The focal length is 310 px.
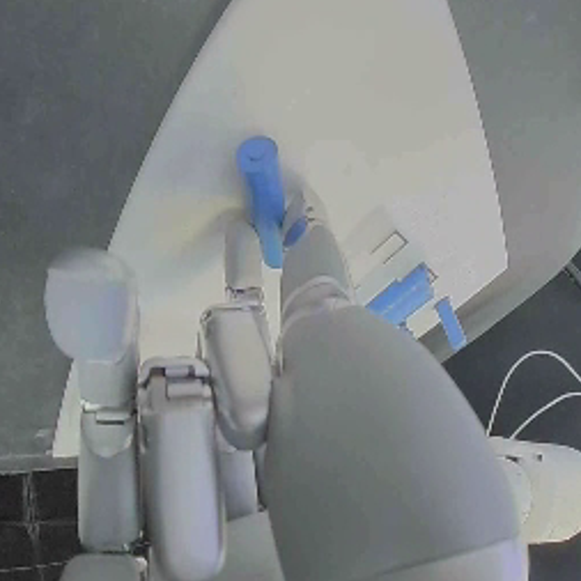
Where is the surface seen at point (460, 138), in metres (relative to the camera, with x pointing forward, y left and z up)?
(0.142, -0.088, 0.066)

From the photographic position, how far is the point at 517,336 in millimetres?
658

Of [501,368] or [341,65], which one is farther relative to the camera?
[501,368]

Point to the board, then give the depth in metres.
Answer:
[343, 26], 0.086 metres

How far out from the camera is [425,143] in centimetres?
13.6

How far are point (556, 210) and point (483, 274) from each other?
0.117m

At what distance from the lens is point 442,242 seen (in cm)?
21.6

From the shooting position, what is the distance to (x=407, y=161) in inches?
5.56

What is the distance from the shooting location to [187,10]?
71 mm

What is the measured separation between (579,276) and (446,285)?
621 millimetres

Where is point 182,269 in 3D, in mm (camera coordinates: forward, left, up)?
(140, 50, 8)

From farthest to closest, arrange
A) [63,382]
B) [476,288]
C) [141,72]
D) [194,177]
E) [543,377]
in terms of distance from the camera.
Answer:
[543,377] → [476,288] → [63,382] → [194,177] → [141,72]

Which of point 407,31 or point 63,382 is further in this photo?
point 63,382

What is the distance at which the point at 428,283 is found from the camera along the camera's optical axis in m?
0.193

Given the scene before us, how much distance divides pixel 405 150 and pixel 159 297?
13.2cm

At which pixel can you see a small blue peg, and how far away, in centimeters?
[260,194], 11.3 centimeters

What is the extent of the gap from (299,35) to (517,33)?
0.370 feet

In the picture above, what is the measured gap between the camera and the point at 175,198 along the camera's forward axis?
11.2 cm

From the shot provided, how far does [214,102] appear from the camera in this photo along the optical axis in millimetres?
91
